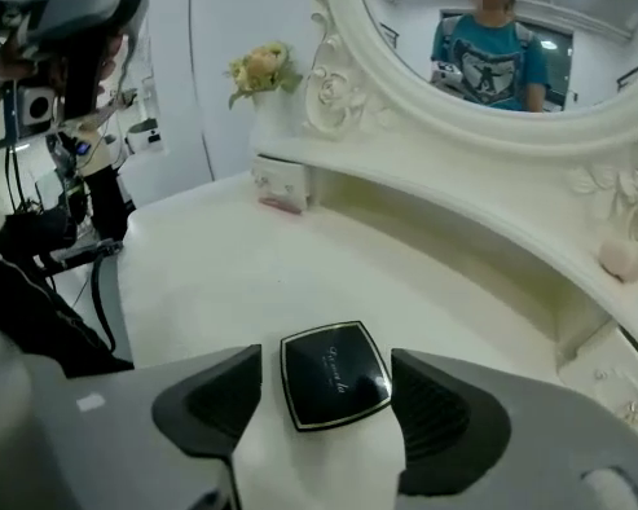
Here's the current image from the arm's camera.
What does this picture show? It shows a gripper's two fingers on either side of a small black case on a white vanity table with an ornate mirror.
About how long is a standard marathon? A marathon is about 42 kilometres long.
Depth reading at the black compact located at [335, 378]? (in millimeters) 108 millimetres
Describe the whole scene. A gripper with dark finger pads reaches over a white dressing table, with a shiny black case with a pale gold rim between its fingers. The table has a carved mirror frame, small drawers and a vase of flowers, and the mirror reflects a person in a teal T-shirt. Other equipment and a person in dark clothing can be seen on the left.
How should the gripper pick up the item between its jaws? Gently, by its opposite sides.
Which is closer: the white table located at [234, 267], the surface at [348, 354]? the surface at [348, 354]
